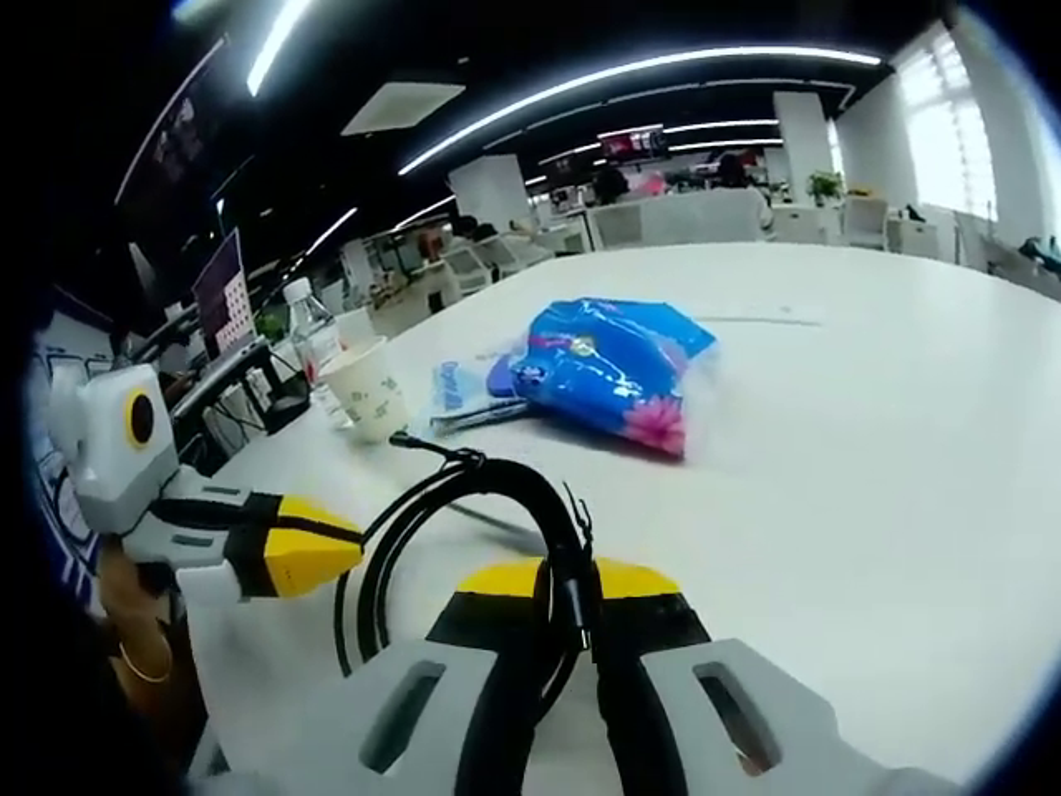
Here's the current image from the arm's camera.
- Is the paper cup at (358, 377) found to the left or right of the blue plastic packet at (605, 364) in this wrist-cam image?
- Left.
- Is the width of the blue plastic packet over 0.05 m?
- Yes.
